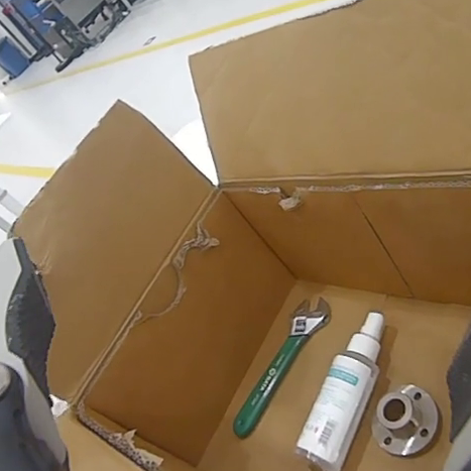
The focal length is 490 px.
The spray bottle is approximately 3.8 cm in width.
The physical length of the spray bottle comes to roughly 13.7 cm.
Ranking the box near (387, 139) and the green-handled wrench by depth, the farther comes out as the green-handled wrench.
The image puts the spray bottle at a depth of 37.4 cm.
